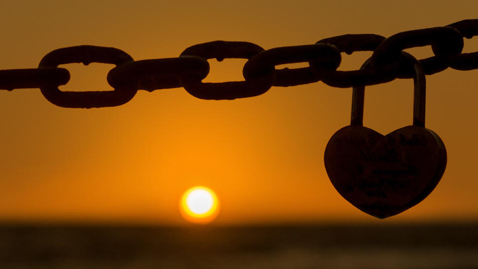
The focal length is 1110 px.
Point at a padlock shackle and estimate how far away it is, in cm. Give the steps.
Location: (417, 94)
Edge pixels: (352, 106), (425, 85)
Size in pixels = sqrt((425 - 352)^2 + (106 - 85)^2) = 76 px
True size ≈ 3.1 cm
Distance from the camera = focal length * true size / size in pixels = 1110 * 3.1 / 76 = 45.3 cm
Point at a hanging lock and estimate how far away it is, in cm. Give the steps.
Location: (385, 158)
Edge pixels: (354, 204), (424, 74)
Size in pixels = sqrt((424 - 354)^2 + (204 - 74)^2) = 148 px
True size ≈ 6.0 cm
Distance from the camera = focal length * true size / size in pixels = 1110 * 6.0 / 148 = 45.0 cm
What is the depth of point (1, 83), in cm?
43.9
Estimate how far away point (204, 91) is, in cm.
43.7
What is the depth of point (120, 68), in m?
0.44
